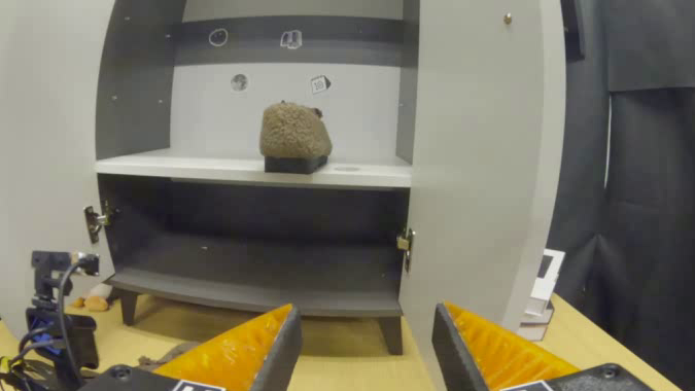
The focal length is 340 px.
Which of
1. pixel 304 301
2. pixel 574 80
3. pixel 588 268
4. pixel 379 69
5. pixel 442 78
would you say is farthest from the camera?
pixel 588 268

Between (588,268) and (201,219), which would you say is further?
(588,268)

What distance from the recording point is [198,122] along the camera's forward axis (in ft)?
2.08

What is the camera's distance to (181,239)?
59.3 centimetres

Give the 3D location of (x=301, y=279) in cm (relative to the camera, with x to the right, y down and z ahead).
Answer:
(-7.1, 14.5, 48.5)

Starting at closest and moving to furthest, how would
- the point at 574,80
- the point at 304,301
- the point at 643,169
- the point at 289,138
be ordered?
the point at 289,138
the point at 304,301
the point at 643,169
the point at 574,80

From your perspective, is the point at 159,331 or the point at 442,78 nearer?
the point at 442,78

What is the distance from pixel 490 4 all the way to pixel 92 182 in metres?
0.52

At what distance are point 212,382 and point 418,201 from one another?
304mm

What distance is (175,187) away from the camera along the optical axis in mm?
648

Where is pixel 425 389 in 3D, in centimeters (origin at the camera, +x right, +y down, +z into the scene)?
(10.4, 31.1, 37.8)

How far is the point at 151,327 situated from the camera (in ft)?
1.50

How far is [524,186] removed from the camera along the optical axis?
15.4cm

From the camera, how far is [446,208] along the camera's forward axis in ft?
0.89

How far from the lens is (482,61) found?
0.640 feet

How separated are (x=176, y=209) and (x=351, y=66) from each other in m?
0.51

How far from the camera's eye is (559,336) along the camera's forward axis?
1.533ft

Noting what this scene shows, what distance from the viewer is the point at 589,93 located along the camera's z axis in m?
0.81

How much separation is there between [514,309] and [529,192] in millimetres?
78

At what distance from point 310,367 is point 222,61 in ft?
2.17

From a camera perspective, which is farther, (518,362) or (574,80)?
(574,80)

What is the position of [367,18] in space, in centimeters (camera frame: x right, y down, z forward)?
(3.5, -40.6, 57.7)

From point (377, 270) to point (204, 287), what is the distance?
0.28 meters
